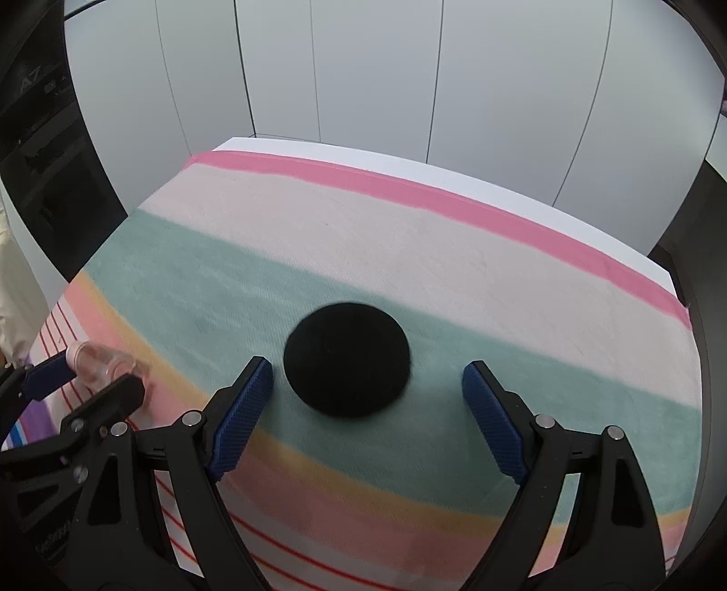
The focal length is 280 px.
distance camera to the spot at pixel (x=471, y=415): 107 millimetres
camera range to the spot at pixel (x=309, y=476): 92 millimetres
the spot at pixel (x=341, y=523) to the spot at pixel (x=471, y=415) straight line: 72 millimetres
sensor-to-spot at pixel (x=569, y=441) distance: 57 millimetres
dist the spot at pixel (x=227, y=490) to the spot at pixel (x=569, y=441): 128 millimetres
